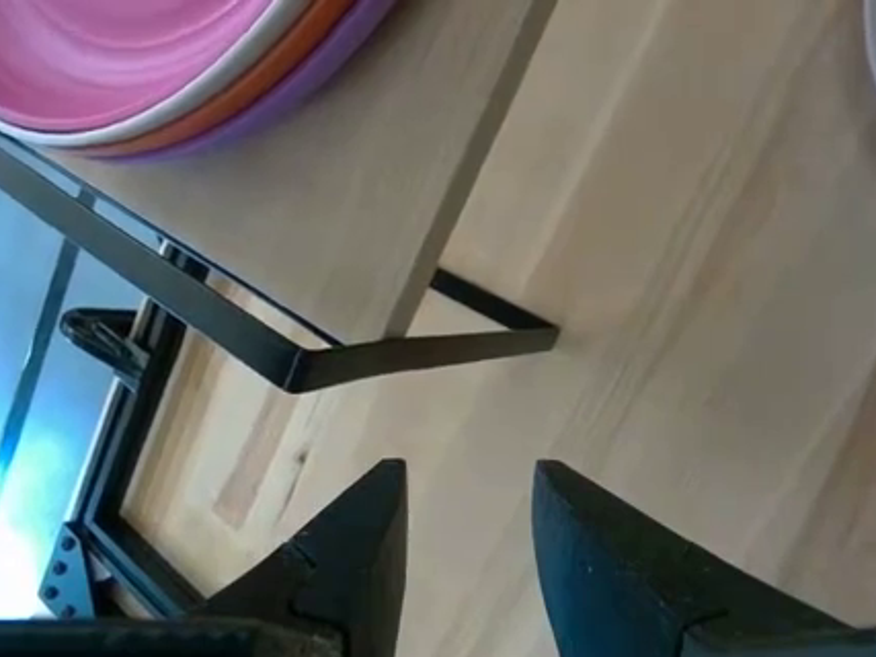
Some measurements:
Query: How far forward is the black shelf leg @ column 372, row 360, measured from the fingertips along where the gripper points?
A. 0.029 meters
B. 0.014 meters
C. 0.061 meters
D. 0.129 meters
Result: C. 0.061 meters
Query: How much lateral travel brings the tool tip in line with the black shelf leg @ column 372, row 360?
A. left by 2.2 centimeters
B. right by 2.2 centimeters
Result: A. left by 2.2 centimeters
